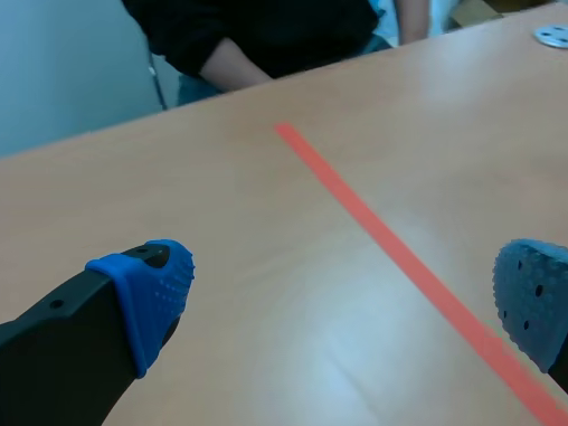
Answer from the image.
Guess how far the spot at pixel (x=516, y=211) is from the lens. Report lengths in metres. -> Roughly 0.387 m from the viewpoint.
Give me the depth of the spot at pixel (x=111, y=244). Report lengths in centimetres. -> The camera is 38.7 cm from the spot at pixel (x=111, y=244).
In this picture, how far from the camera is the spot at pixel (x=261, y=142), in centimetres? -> I'd estimate 48.0 cm.
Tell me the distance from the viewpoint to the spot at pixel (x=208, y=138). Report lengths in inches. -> Somewhere near 19.3 in.
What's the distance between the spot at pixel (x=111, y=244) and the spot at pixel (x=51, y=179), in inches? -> Straight line: 4.8 in.
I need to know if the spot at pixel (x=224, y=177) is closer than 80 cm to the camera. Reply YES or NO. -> YES
